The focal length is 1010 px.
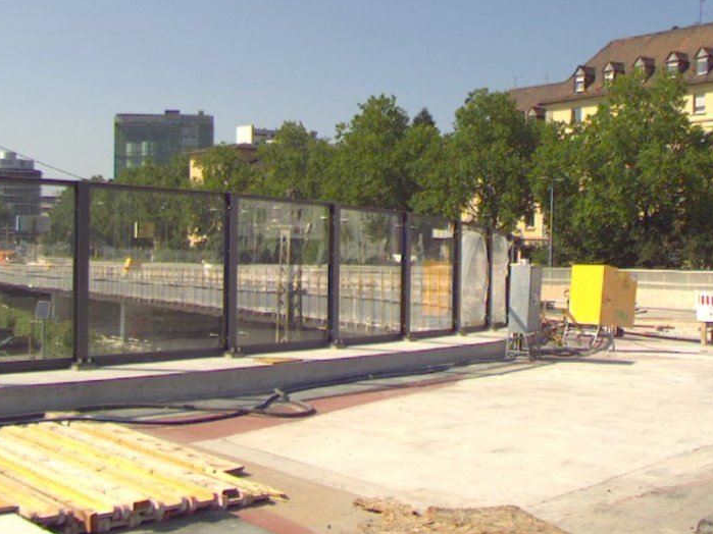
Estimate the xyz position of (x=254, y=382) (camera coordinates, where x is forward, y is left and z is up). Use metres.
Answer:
(10.83, 1.11, -1.19)

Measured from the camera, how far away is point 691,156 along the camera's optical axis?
75.9 m

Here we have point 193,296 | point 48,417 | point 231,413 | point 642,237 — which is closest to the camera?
point 48,417

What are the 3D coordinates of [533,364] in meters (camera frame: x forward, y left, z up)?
(14.73, -2.53, -1.35)

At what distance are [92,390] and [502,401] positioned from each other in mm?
4256

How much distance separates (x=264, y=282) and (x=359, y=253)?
18920 mm

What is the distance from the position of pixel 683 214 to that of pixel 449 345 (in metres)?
65.4

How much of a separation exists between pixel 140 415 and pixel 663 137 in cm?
7447

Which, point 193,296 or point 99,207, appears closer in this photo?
point 99,207

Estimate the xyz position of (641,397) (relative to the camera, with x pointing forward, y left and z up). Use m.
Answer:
(11.75, -3.22, -1.43)

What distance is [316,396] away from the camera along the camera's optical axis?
10.6 metres

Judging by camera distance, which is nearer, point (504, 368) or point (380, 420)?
point (380, 420)

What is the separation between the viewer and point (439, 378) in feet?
40.8

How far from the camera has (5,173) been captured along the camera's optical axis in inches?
372

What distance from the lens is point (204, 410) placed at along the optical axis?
30.9 feet

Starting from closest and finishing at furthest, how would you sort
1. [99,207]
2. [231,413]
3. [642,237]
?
[231,413] → [99,207] → [642,237]

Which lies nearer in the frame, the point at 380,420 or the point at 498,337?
the point at 380,420

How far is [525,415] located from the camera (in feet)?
32.9

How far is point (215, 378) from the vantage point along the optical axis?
34.0ft

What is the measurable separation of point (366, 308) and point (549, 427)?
31.6 m

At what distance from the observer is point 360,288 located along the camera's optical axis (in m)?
41.4

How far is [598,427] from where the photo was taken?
9.46 metres

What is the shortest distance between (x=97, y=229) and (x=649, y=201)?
6958cm
